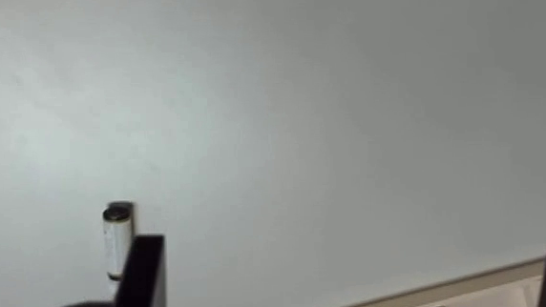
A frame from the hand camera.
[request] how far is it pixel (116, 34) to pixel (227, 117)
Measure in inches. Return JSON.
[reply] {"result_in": 4.5}
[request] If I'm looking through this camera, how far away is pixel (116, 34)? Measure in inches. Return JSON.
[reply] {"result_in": 22.5}
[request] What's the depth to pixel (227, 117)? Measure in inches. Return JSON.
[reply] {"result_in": 23.5}
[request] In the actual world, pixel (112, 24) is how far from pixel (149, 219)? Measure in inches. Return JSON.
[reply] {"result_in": 6.9}
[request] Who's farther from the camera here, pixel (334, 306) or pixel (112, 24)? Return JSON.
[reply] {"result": "pixel (334, 306)"}
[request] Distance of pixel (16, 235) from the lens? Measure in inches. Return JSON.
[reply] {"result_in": 24.4}
